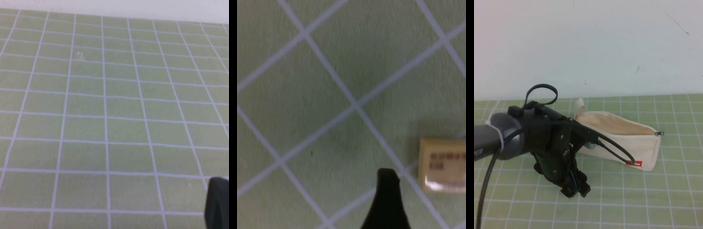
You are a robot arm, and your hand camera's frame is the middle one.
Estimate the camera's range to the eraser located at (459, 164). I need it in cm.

The camera is 15.3 centimeters from the eraser located at (459, 164).

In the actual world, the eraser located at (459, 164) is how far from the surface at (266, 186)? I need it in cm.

About 11.5 centimeters.

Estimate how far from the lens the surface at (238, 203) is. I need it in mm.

It's roughly 182 millimeters from the lens.

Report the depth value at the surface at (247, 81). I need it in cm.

16.7 centimeters or so.

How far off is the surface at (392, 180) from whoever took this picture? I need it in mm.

Maybe 100 millimeters.

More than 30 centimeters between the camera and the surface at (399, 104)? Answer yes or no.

no

